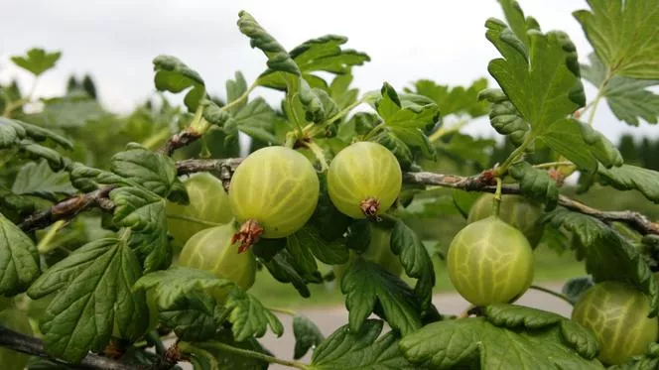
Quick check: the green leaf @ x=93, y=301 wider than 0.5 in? yes
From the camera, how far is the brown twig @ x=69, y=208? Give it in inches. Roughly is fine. The camera is 11 in from the brown twig @ x=69, y=208.
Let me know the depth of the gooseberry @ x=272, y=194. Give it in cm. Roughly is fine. Somewhere near 25 cm.
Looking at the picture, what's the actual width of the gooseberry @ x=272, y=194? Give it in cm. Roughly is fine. Probably around 2 cm.
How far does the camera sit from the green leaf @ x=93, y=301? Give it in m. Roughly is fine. It's roughly 0.25 m from the lens.
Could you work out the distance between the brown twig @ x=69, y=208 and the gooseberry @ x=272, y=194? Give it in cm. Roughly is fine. Estimated: 6 cm.
